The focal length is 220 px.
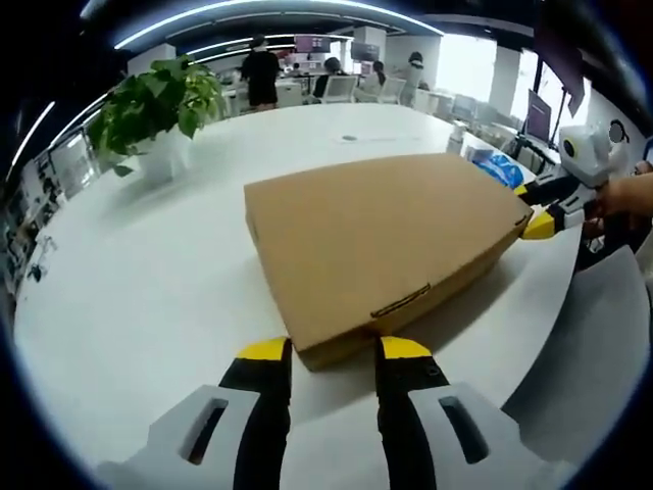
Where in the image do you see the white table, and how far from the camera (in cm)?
[153,286], 20.0 cm

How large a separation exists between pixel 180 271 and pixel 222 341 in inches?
4.71

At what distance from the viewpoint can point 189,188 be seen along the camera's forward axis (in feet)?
1.184

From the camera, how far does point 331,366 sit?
6.32 inches

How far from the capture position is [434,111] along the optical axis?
153.07 inches

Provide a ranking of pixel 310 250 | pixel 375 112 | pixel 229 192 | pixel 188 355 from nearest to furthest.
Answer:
pixel 310 250
pixel 188 355
pixel 229 192
pixel 375 112

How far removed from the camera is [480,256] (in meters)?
0.132

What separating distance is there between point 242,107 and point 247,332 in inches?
120.06

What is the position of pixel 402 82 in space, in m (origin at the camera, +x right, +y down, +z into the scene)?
(1.011, -2.392, 2.437)

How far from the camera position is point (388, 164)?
0.673 ft

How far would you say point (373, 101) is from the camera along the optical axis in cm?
259.9

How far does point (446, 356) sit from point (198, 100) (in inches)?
24.80

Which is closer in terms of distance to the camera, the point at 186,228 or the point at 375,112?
the point at 186,228

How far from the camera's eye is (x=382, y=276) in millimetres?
115

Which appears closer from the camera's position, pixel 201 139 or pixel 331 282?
pixel 331 282

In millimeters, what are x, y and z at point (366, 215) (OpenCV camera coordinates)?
(22, -19, 148)

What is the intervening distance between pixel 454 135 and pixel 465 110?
4.691 meters

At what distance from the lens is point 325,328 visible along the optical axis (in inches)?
3.71
